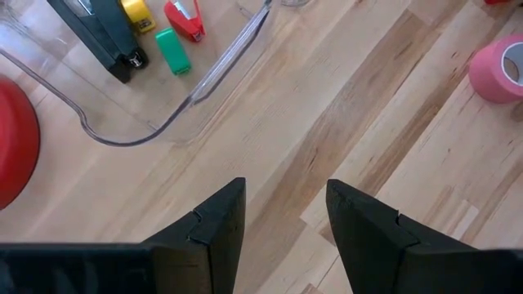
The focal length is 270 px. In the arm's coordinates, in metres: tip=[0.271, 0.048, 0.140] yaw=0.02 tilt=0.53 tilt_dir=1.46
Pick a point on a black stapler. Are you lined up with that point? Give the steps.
Black stapler: pixel (104, 34)
Going straight down, the gripper lands at: (263, 196)
Gap right in the picture ≈ -0.136 m
Gap up in the picture ≈ 0.133 m
Picture right, in the arm's axes = (cos(yaw), sin(yaw)) = (cos(0.02), sin(0.02)) = (1.000, 0.020)
Picture up, in the arm's axes = (-sin(yaw), cos(yaw)) = (-0.020, 1.000)
Move = gap right × picture right + gap up × picture up = -0.136 × (1.000, 0.020) + 0.133 × (-0.020, 1.000) = (-0.139, 0.130) m
Target = tip + move = (0.271, 0.048) + (-0.139, 0.130) = (0.132, 0.178) m
Distance to move = √((-0.139)² + 0.130²) = 0.190 m
Lined up (within 0.02 m)? 0.190 ≥ 0.02, so no
